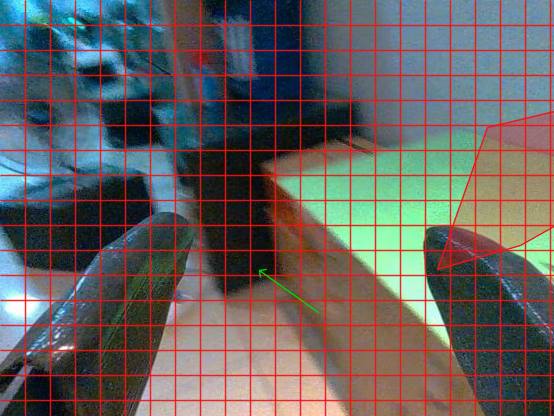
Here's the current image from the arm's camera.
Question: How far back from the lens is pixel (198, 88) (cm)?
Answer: about 113.3 centimetres

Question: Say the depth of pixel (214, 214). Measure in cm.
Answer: about 96.2 centimetres

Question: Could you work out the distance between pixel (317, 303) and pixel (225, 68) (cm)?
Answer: about 72.9 centimetres

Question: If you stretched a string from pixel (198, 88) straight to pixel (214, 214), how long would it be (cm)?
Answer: about 42.2 centimetres

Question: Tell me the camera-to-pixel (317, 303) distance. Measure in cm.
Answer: about 86.7 centimetres

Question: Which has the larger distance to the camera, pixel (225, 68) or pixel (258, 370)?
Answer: pixel (225, 68)

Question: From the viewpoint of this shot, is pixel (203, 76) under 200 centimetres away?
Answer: yes

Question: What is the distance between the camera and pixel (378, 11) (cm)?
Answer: about 84.3 centimetres

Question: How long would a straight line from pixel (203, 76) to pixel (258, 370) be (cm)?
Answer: about 82.8 centimetres

